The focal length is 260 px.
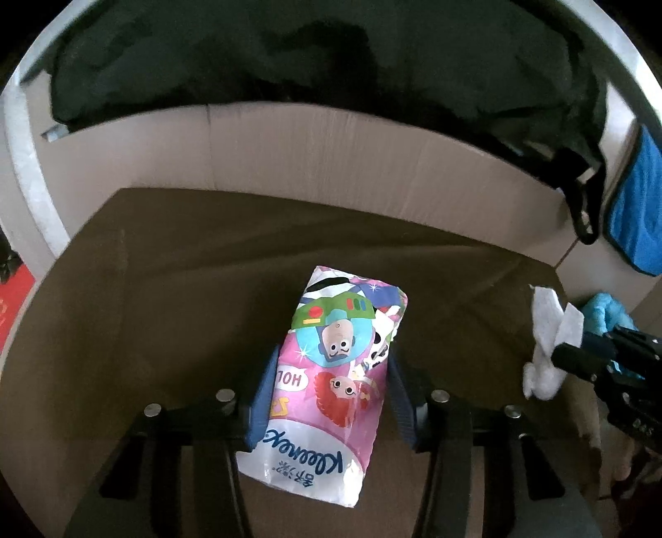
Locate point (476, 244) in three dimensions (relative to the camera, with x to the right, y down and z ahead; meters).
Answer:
(0.151, -0.036, 0.234)

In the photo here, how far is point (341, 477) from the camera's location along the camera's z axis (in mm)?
73

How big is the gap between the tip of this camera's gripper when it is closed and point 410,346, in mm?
56

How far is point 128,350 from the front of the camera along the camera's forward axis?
121 mm

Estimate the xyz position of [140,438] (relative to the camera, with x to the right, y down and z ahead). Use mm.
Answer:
(-57, 47, 49)

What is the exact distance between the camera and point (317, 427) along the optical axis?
83 millimetres

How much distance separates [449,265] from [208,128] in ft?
0.848

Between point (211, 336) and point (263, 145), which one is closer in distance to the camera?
point (211, 336)

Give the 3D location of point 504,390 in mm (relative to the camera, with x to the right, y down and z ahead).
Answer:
(122, 78, 137)

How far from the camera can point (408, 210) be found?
0.234 metres

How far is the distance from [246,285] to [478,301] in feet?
0.596

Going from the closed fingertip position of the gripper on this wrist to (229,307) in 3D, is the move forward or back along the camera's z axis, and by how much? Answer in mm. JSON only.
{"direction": "forward", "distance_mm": 24}

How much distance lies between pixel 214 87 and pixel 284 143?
0.084 metres

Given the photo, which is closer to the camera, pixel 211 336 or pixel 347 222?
pixel 211 336

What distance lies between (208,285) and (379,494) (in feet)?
0.549

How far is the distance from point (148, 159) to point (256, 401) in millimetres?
299

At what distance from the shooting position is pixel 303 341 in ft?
0.351

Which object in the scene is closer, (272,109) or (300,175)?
(272,109)

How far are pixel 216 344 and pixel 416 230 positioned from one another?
0.648ft

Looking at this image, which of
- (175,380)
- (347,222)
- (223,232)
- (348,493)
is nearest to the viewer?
(348,493)

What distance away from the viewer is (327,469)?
0.074m

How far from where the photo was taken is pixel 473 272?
206mm

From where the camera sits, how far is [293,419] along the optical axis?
0.278 feet

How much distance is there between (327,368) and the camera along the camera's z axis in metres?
0.098

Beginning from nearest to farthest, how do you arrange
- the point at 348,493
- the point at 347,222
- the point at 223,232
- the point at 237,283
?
the point at 348,493, the point at 237,283, the point at 223,232, the point at 347,222

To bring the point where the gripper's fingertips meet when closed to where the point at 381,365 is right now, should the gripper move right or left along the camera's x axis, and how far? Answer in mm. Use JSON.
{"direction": "right", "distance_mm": 21}

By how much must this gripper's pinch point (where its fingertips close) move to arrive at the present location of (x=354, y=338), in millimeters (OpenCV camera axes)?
(10, -10, -24)
